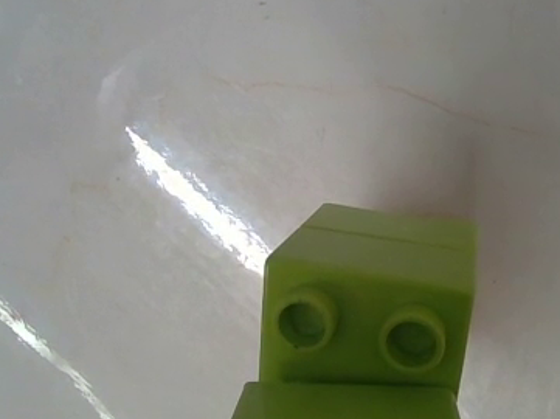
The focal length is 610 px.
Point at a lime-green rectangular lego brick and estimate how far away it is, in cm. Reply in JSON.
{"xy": [360, 309], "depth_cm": 9.2}
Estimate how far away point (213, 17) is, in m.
0.158
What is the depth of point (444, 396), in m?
0.091
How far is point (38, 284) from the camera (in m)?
0.199
